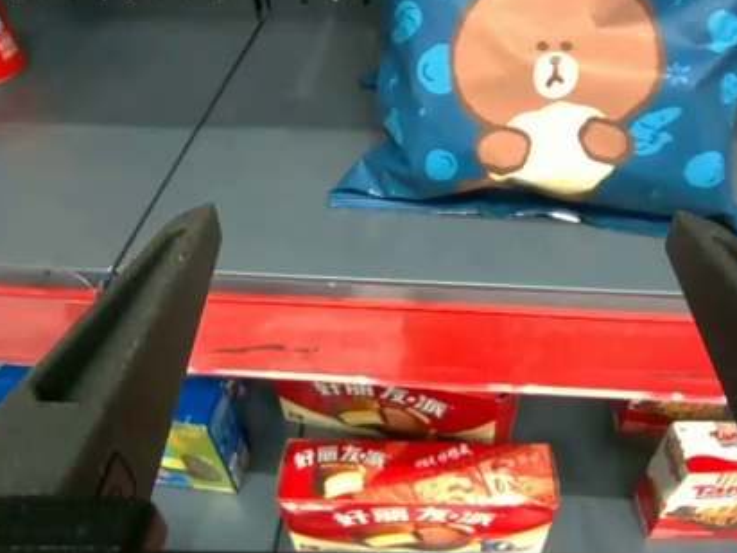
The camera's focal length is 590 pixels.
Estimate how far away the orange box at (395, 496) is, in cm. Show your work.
Physical size: about 23.9 cm
Opposite edges: (280, 495), (556, 498)
Size in pixels = sqrt((556 - 280)^2 + (498 - 495)^2) = 276 px
Distance from the camera = focal length * physical size / size in pixels = 590 * 23.9 / 276 = 51.1 cm
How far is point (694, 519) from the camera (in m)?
0.550
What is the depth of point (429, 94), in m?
0.251
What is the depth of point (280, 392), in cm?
64.4
